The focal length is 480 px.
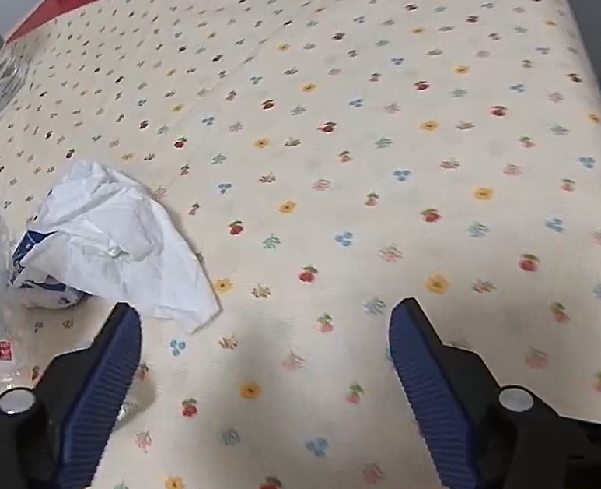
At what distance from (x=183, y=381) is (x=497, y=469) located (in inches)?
5.63

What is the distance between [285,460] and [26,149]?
312 mm

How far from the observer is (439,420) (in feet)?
0.286

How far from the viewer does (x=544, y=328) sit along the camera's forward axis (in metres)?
0.157

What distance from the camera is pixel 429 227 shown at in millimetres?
195

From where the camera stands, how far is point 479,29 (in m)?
0.258

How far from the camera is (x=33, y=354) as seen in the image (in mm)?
212

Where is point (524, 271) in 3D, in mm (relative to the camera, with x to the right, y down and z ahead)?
(87, 12, 172)

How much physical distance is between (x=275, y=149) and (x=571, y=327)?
0.552ft

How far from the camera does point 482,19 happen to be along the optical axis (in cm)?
26.5

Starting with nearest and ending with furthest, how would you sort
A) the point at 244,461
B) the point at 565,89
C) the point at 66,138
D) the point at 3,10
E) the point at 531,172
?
the point at 244,461, the point at 531,172, the point at 565,89, the point at 66,138, the point at 3,10

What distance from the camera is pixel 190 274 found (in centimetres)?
21.0

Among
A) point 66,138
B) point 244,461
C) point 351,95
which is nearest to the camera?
point 244,461

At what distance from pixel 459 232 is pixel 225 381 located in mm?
111

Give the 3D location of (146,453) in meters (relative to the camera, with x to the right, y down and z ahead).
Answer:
(-0.059, 0.085, 0.171)

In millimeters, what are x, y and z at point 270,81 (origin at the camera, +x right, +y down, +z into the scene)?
(-18, -100, 283)

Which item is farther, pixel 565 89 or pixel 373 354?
pixel 565 89

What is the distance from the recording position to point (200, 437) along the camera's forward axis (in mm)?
171

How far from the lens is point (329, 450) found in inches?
6.16

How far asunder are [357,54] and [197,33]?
0.148 meters

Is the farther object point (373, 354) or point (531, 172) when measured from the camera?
point (531, 172)

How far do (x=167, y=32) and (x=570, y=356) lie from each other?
0.376 meters
